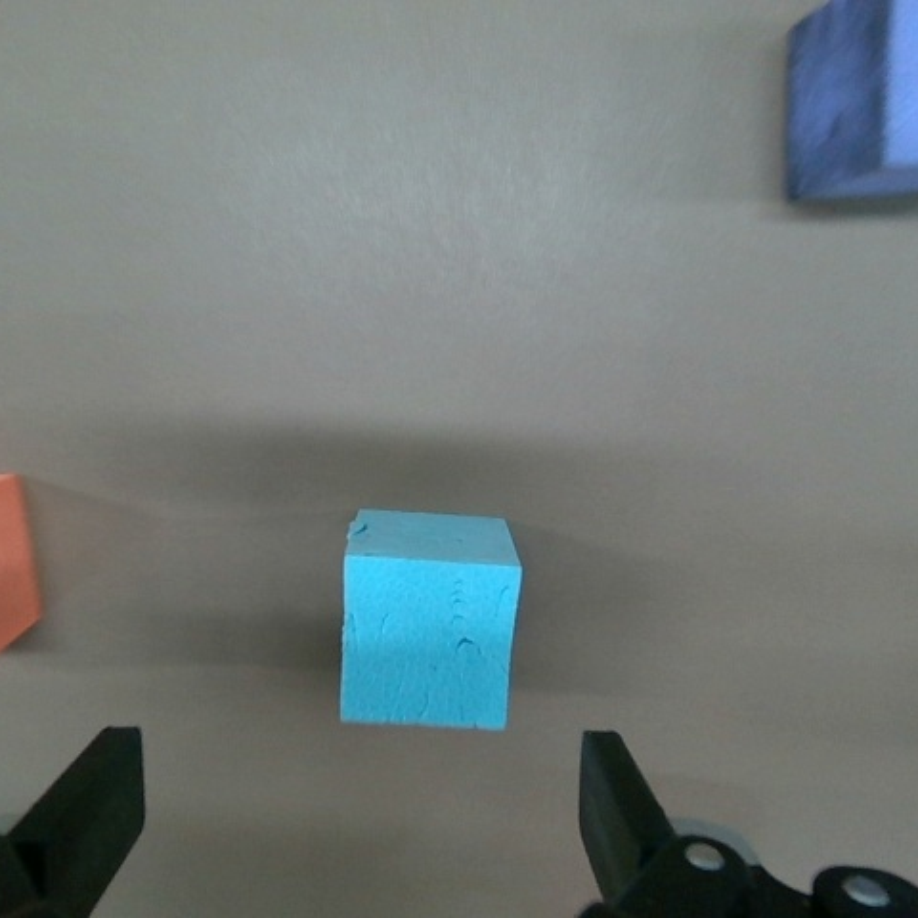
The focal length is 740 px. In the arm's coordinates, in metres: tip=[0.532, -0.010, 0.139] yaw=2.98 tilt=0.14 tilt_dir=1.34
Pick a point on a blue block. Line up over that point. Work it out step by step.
Blue block: pixel (433, 578)
Going straight down, the gripper lands at: (382, 597)
Error right in the image ≈ 0.017 m
Error up in the image ≈ 0.007 m
Image right, in the arm's axes = (cos(yaw), sin(yaw)) = (cos(2.98), sin(2.98)) = (-0.987, 0.161)
Image up, in the arm's axes = (-sin(yaw), cos(yaw)) = (-0.161, -0.987)
Move = error right × image right + error up × image up = 0.017 × (-0.987, 0.161) + 0.007 × (-0.161, -0.987) = (-0.018, -0.004) m
Goal = tip + move = (0.532, -0.010) + (-0.018, -0.004) = (0.514, -0.014) m
Distance to move = √((-0.018)² + (-0.004)²) = 0.018 m
Lined up before the move (within 0.02 m)? 0.018 < 0.02, so yes
